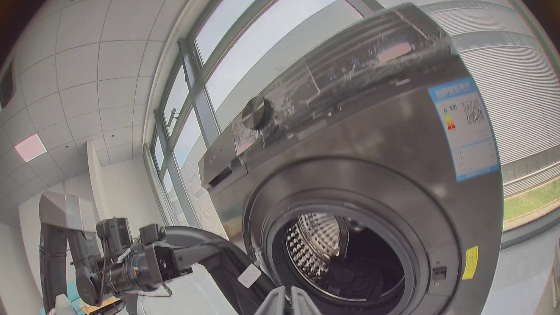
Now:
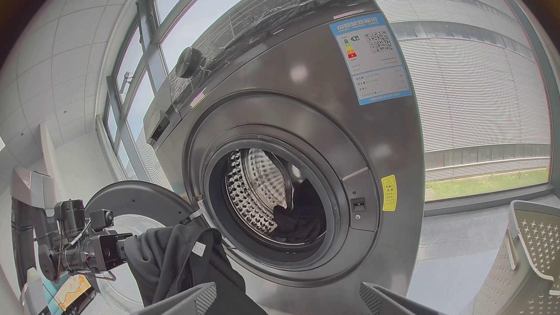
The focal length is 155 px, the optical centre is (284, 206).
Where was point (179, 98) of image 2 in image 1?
[247, 151]
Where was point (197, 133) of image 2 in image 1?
[265, 189]
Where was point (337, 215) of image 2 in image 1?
[417, 282]
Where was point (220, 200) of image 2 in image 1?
[280, 254]
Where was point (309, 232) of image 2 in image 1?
[372, 288]
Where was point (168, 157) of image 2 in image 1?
[227, 206]
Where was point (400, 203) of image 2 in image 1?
[478, 271]
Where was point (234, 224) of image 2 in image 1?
[292, 278]
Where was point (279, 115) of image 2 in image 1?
[370, 184]
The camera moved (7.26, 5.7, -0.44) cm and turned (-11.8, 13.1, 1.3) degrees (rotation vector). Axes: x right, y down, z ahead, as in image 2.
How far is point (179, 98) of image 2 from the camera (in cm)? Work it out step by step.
Same point in image 1: (247, 151)
Lens distortion: too large to triangulate
Depth by eye ≈ 22.4 cm
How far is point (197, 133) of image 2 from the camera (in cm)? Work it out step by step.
Same point in image 1: (265, 189)
Lens distortion: too large to triangulate
Depth by eye ≈ 26.7 cm
